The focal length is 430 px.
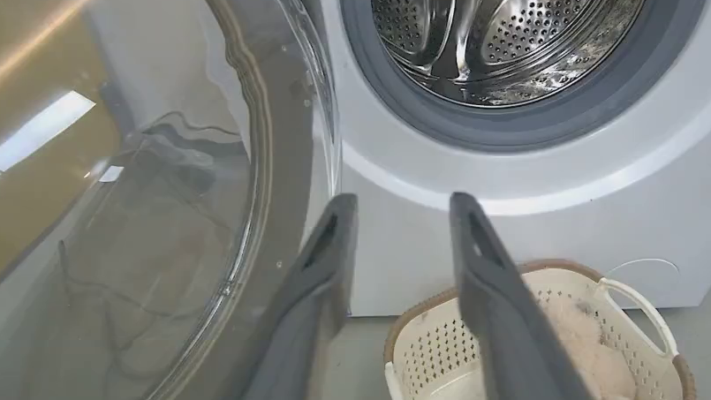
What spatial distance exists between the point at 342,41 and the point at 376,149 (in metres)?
0.132

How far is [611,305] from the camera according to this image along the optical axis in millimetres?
511

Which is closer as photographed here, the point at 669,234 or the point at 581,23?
the point at 669,234

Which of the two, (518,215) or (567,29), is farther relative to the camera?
(567,29)

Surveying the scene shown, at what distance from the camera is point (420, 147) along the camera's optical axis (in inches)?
19.63

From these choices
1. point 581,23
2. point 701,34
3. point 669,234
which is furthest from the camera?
point 581,23

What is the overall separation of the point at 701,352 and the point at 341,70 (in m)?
0.646

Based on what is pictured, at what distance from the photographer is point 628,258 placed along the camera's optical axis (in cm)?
54.3

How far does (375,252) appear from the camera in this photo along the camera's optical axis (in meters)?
0.591

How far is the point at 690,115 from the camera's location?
0.421 meters

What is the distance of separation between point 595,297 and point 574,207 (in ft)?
0.431

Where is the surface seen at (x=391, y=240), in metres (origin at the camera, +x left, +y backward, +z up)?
(-0.048, -0.572, -0.054)

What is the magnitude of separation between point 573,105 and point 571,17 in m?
0.356

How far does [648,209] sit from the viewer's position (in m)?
0.487

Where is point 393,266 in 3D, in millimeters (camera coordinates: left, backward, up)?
(-53, -603, -92)

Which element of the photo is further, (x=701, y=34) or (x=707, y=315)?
(x=707, y=315)

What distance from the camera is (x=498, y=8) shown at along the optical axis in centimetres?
73.5

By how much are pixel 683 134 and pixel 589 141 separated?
0.103 m

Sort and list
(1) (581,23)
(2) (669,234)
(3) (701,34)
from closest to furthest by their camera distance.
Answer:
(3) (701,34) → (2) (669,234) → (1) (581,23)

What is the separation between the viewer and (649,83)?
410 millimetres

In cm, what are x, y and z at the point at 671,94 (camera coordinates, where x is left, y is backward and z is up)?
(-33.7, -41.3, 11.2)

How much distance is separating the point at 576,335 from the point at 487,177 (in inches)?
8.97

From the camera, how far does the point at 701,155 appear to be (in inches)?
16.98
